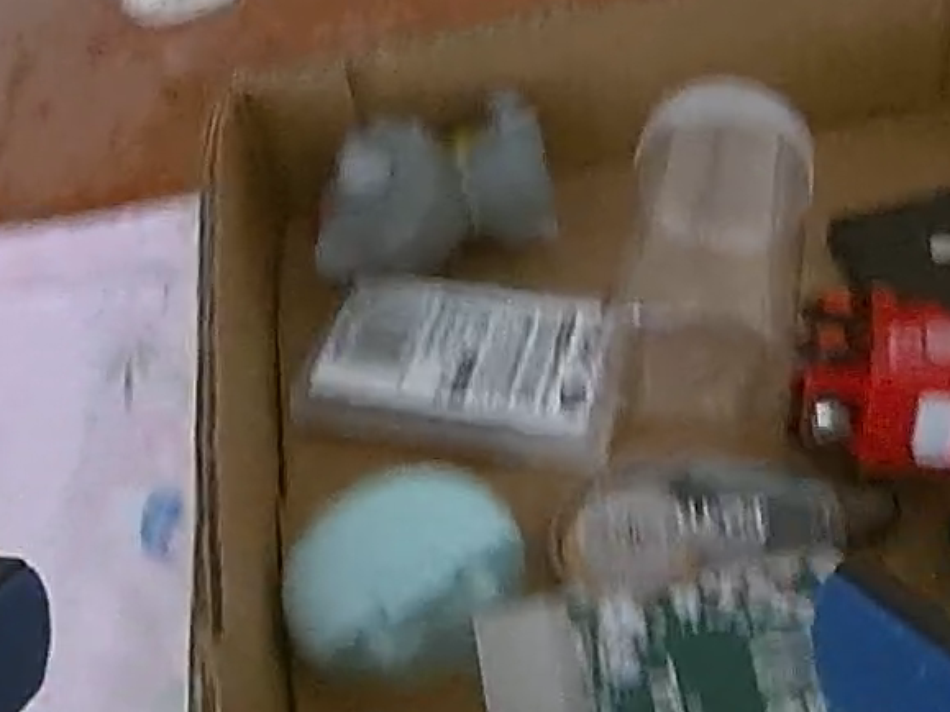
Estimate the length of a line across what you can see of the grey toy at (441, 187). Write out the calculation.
Physical size ~ 6.6 cm
Opposite edges: (322, 216), (545, 163)
Size in the image = sqrt((545 - 322)**2 + (216 - 163)**2) = 229 px
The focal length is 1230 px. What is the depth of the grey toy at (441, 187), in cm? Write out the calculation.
Depth = focal length * physical size / size in the image = 1230 * 6.6 / 229 = 35.4 cm
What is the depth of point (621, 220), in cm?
38.5
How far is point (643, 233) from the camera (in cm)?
30.8
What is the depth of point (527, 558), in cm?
30.2
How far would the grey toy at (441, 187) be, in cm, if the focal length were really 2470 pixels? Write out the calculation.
Depth = focal length * physical size / size in the image = 2470 * 6.6 / 229 = 71.2 cm
